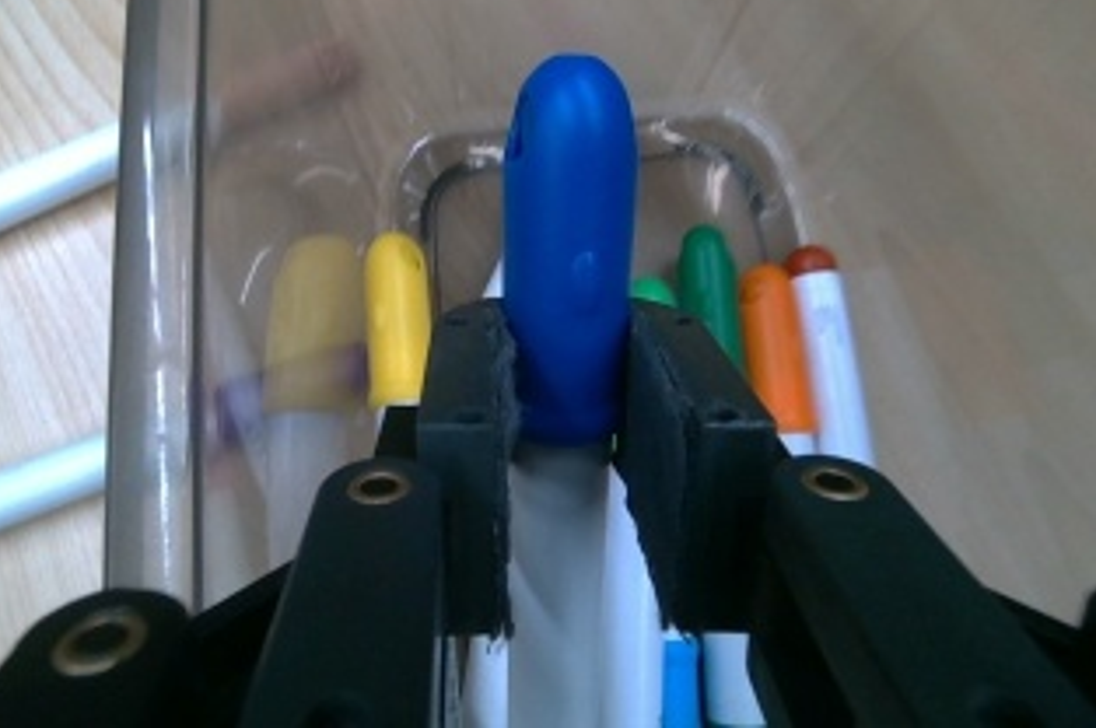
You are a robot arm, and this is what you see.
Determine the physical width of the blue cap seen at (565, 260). ~0.6 in
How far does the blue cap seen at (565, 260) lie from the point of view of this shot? ~3.8 in
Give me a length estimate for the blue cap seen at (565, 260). ~2.0 in
